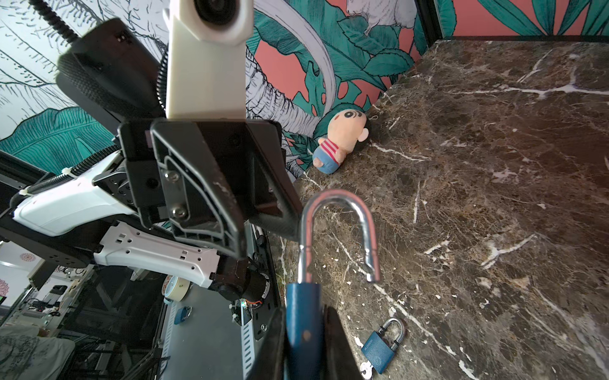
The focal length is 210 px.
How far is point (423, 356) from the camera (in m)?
0.283
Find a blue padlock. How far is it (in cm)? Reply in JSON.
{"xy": [377, 351], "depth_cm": 30.8}
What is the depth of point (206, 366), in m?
0.529
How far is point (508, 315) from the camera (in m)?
0.252
